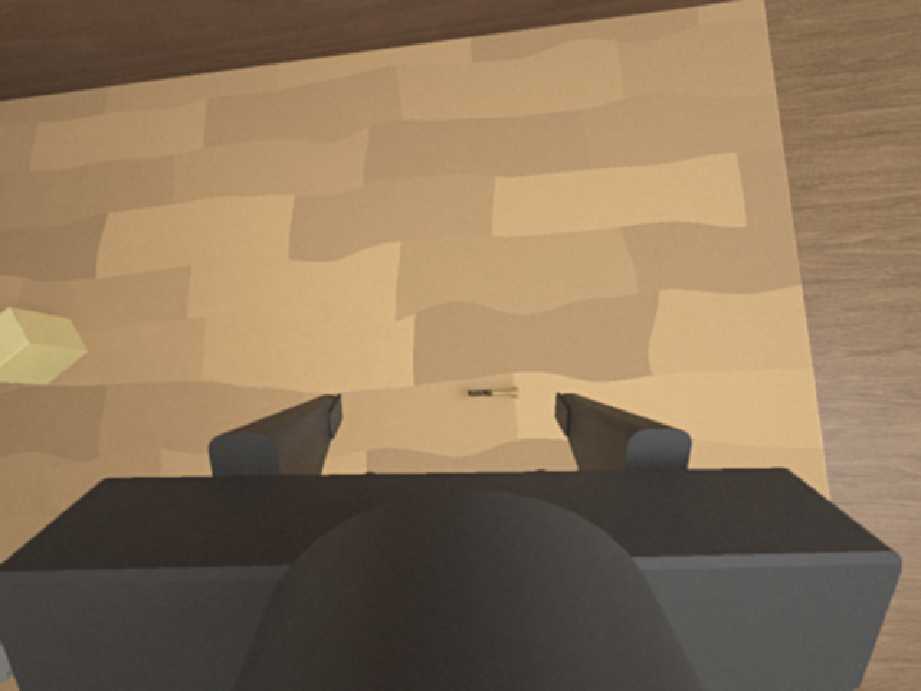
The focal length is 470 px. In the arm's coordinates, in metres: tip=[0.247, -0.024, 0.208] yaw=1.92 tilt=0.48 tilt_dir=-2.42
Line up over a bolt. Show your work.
Bolt: pixel (495, 392)
Spot straight below the gripper: (494, 409)
Error right in the picture ≈ 0.001 m
Error up in the picture ≈ 0.012 m
Picture right, in the arm's axes = (cos(yaw), sin(yaw)) = (cos(1.92), sin(1.92)) = (-0.342, 0.940)
Picture up, in the arm's axes = (-sin(yaw), cos(yaw)) = (-0.940, -0.342)
Move = error right × picture right + error up × picture up = 0.001 × (-0.342, 0.940) + 0.012 × (-0.940, -0.342) = (-0.012, -0.003) m
Goal = tip + move = (0.247, -0.024) + (-0.012, -0.003) = (0.235, -0.027) m
Length of the move = √((-0.012)² + (-0.003)²) = 0.012 m
Lined up before the move (within 0.02 m)? 0.012 < 0.02, so yes
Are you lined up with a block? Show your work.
Block: pixel (36, 346)
Spot straight below the gripper: (494, 409)
Error right in the picture ≈ -0.358 m
Error up in the picture ≈ 0.051 m
Picture right, in the arm's axes = (cos(yaw), sin(yaw)) = (cos(1.92), sin(1.92)) = (-0.342, 0.940)
Picture up, in the arm's axes = (-sin(yaw), cos(yaw)) = (-0.940, -0.342)
Move = error right × picture right + error up × picture up = -0.358 × (-0.342, 0.940) + 0.051 × (-0.940, -0.342) = (0.074, -0.354) m
Goal = tip + move = (0.247, -0.024) + (0.074, -0.354) = (0.321, -0.378) m
Length of the move = √(0.074² + (-0.354)²) = 0.362 m
Lined up (within 0.02 m)? 0.362 ≥ 0.02, so no
